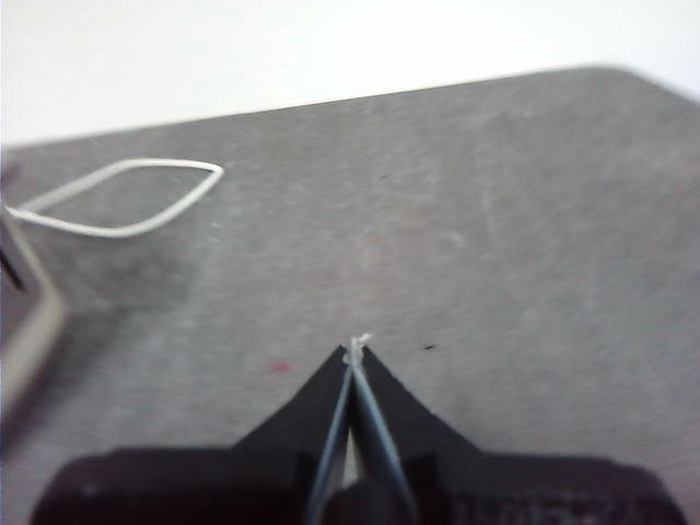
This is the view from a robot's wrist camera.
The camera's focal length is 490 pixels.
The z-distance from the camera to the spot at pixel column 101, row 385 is 0.300 m.
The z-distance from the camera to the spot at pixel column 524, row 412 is 0.250 m.
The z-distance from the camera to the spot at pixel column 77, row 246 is 0.448 m.
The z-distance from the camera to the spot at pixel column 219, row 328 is 0.330 m.
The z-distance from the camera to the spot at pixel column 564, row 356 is 0.275 m.
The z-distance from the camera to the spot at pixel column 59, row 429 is 0.277 m.
